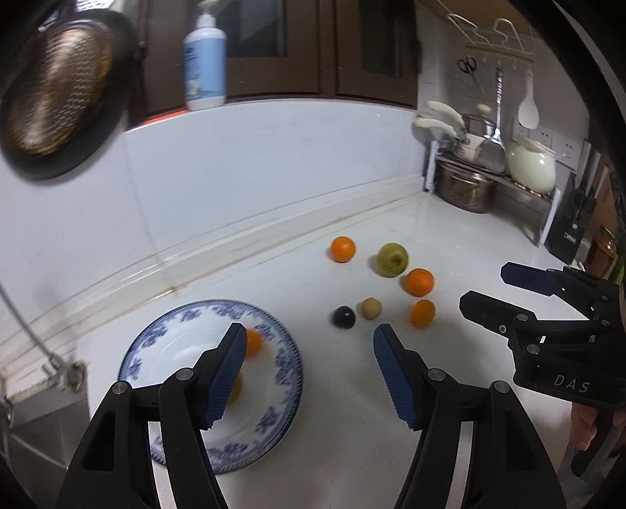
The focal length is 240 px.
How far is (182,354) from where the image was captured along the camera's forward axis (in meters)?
0.240

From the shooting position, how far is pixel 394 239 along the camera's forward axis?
0.441 metres

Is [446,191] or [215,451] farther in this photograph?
[446,191]

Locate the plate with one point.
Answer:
[292,376]

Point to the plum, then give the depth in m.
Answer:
[344, 316], 0.268 m

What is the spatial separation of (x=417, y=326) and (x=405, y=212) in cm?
34.5

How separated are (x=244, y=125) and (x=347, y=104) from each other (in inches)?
8.27

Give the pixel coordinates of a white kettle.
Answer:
(532, 165)

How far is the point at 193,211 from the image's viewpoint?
31.5cm

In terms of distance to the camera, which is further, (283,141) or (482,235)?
(482,235)

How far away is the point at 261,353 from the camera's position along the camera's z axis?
0.245 meters

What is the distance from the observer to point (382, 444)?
16.5 cm

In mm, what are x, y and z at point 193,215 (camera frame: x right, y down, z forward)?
(-171, -74, 319)

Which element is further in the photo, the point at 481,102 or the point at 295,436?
the point at 481,102

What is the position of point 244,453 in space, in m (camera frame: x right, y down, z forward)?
(-0.055, 0.159, 0.152)

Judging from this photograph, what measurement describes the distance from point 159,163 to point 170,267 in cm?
15.5

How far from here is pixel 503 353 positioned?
0.219 m

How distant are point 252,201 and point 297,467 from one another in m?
0.361

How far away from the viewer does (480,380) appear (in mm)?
200

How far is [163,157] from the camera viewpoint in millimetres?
249
